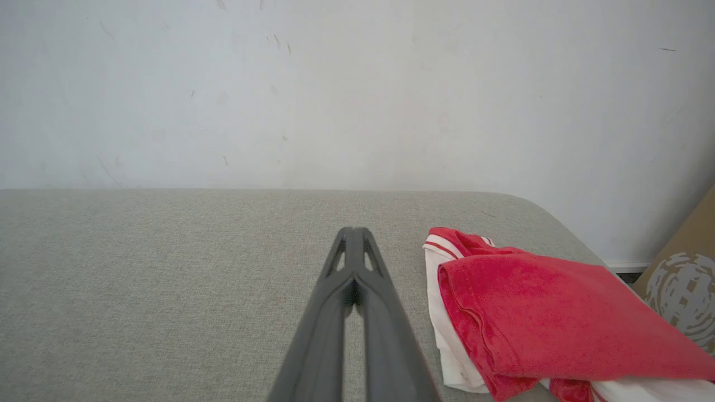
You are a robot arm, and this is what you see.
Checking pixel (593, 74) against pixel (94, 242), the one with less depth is pixel (94, 242).
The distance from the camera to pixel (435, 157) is 557mm.
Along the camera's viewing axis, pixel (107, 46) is 444mm out.
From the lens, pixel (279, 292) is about 248mm away.
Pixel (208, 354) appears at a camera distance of 198mm.
